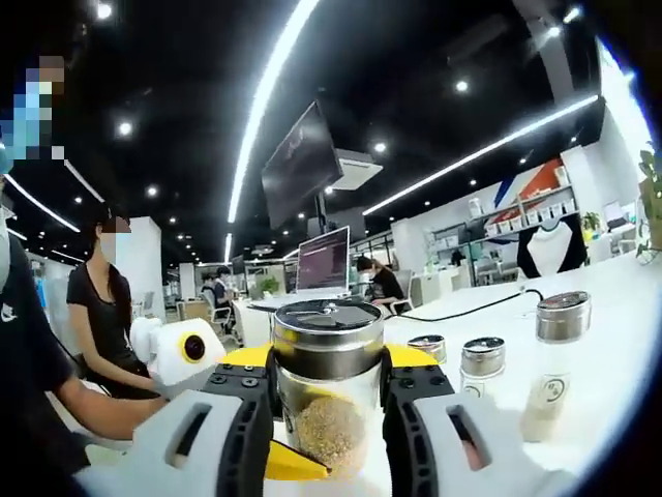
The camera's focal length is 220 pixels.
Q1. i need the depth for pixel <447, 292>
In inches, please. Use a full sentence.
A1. Relative to the camera, pixel <447, 292> sits at a depth of 121.2in.

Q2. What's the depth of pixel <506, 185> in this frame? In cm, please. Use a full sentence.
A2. The range from the camera to pixel <506, 185> is 364.5cm.

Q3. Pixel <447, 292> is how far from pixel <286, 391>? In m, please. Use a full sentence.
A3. The segment joining pixel <286, 391> and pixel <447, 292> has a length of 3.608m.

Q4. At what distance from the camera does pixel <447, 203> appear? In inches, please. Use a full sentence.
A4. Pixel <447, 203> has a depth from the camera of 191.4in.

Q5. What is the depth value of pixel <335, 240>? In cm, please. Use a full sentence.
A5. In this image, the depth of pixel <335, 240> is roughly 83.5cm.

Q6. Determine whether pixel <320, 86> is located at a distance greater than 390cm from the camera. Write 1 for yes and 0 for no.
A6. 0

